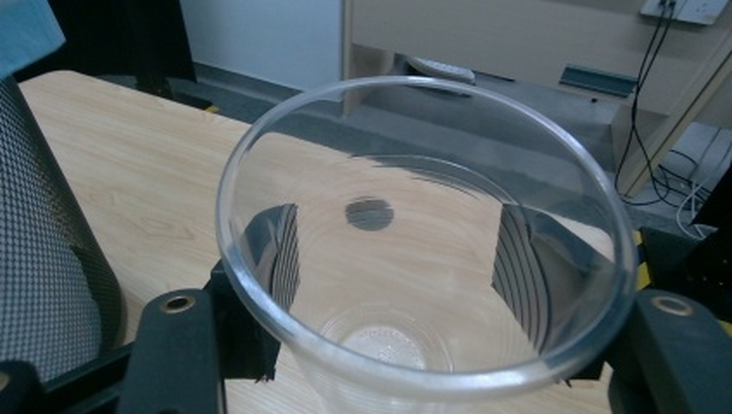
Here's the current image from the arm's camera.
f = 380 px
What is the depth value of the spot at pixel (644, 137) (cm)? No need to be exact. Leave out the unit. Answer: 125
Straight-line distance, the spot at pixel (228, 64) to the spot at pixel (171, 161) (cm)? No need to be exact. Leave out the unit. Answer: 154
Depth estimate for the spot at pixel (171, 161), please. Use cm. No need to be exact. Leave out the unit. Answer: 43
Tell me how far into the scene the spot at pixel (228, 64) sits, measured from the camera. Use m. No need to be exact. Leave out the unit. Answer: 1.77
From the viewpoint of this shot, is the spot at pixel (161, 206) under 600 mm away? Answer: yep
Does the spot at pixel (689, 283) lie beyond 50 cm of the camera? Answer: yep
